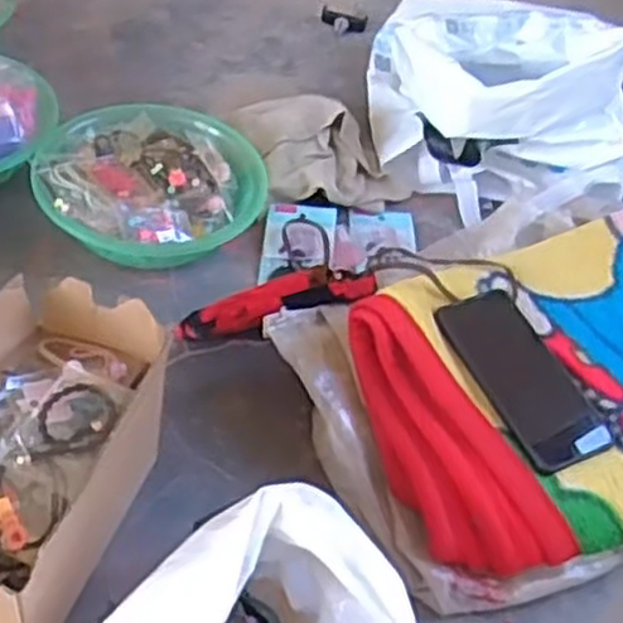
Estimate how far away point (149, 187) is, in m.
0.910
